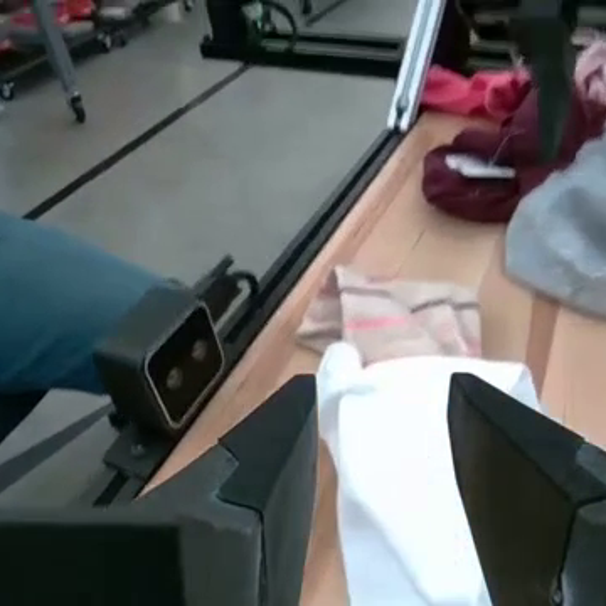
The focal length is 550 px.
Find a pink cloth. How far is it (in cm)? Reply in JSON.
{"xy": [485, 95], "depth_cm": 44.4}
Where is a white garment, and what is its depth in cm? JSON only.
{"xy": [411, 563], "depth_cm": 15.2}
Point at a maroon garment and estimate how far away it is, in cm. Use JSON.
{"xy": [482, 201], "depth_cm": 34.6}
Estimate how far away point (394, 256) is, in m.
0.332
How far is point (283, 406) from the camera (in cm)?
8.8
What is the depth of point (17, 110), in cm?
274.4
